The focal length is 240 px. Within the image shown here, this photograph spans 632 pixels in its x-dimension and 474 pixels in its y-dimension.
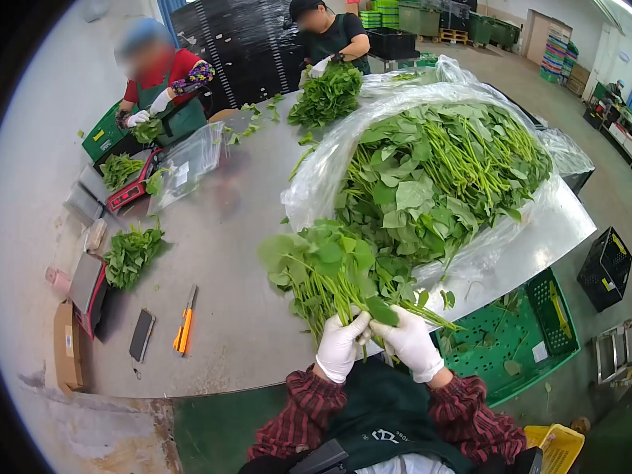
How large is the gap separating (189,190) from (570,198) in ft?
5.032

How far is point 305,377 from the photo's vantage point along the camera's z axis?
0.325 m

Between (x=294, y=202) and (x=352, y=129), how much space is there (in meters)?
0.230

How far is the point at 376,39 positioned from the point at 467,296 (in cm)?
271.0

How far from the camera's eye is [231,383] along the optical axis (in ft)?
1.562

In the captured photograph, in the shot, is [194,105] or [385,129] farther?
[194,105]

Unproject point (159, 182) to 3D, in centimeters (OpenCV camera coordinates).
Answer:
(-82.2, -28.8, 104.9)

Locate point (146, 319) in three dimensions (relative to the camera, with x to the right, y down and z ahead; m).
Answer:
(-0.556, 0.248, 0.604)

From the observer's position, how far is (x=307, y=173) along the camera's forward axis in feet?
2.032

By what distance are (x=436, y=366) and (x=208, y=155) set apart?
3.722 feet

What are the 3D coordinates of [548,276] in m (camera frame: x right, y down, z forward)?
(0.953, 0.153, 0.649)

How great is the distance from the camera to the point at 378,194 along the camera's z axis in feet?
1.581

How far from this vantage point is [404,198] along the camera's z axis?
1.445ft

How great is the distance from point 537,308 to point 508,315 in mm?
170

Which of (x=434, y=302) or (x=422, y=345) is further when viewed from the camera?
(x=434, y=302)

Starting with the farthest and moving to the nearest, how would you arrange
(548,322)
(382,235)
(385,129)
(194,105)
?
1. (194,105)
2. (548,322)
3. (382,235)
4. (385,129)

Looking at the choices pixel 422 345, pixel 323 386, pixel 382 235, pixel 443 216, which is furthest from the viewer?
pixel 382 235

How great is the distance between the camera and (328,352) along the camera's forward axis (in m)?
0.323

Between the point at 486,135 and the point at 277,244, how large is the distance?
511 mm

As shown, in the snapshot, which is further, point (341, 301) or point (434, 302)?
point (434, 302)

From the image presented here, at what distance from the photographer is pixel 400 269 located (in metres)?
0.506

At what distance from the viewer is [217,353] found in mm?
520

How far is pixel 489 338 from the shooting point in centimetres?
73.6
